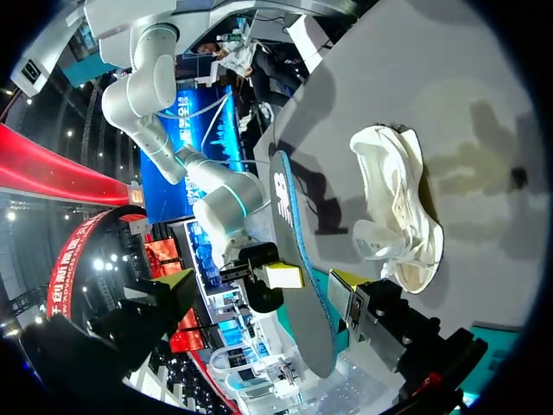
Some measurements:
**how much deeper in the frame is pixel [223, 146] than pixel [374, 77]
[a] 1343 millimetres
[b] 2062 millimetres
[c] 874 millimetres
[d] 569 millimetres**
[b] 2062 millimetres

**For this image, determine the depth of pixel [292, 227].
[a] 344 millimetres
[b] 115 millimetres
[c] 166 millimetres
[d] 239 millimetres**
[c] 166 millimetres

**what depth is pixel [331, 233] at
[a] 869 millimetres
[b] 179 millimetres
[c] 303 millimetres
[d] 513 millimetres**
[d] 513 millimetres

**What depth does the camera see pixel [310, 349] at?
[a] 79 millimetres
[b] 310 millimetres
[c] 157 millimetres**
[c] 157 millimetres

**Is pixel [173, 240] less than 10000 millimetres away from where the picture was taken?
[a] No
[b] Yes**
[b] Yes

**Please report the distance between the lens and pixel [352, 142].
[a] 77 millimetres
[b] 227 millimetres
[c] 133 millimetres
[d] 389 millimetres**
[b] 227 millimetres

